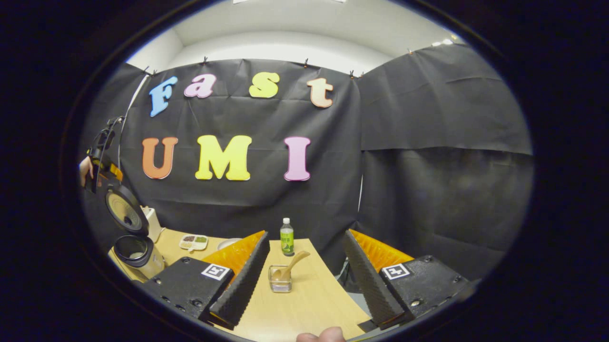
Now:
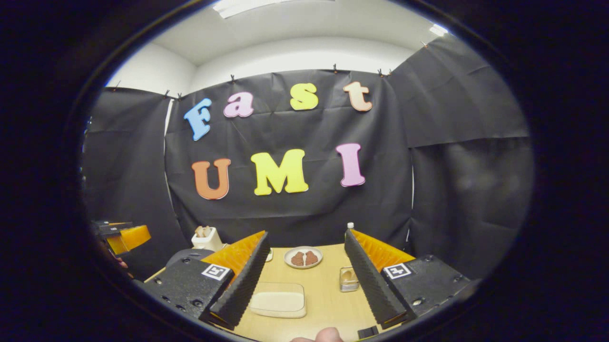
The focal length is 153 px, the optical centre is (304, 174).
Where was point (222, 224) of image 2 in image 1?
[161, 206]
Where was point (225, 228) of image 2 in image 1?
[164, 210]
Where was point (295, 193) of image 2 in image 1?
[235, 181]
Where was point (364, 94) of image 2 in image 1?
[327, 91]
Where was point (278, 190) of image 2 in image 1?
[218, 175]
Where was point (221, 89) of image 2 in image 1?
[191, 69]
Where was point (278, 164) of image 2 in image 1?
[222, 149]
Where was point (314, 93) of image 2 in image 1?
[275, 83]
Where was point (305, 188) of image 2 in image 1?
[247, 177]
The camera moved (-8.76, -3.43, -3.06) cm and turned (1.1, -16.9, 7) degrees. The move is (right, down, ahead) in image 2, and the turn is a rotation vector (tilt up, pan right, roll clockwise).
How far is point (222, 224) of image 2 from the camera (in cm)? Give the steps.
Match in image 1: (161, 206)
Lens distortion: too large to triangulate
Estimated depth ≈ 91.3 cm
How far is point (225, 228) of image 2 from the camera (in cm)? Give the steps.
Match in image 1: (164, 210)
Lens distortion: too large to triangulate
Estimated depth ≈ 91.5 cm
